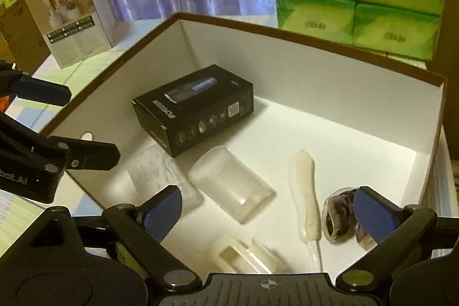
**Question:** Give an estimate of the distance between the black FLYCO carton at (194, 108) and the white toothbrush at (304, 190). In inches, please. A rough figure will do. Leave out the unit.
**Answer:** 6

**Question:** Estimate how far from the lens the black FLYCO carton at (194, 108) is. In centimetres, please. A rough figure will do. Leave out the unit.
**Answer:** 33

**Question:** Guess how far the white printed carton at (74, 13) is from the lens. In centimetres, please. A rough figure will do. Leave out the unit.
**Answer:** 47

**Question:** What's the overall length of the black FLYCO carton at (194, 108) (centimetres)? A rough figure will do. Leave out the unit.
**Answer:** 13

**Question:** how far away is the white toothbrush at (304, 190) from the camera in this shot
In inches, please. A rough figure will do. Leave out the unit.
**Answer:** 12

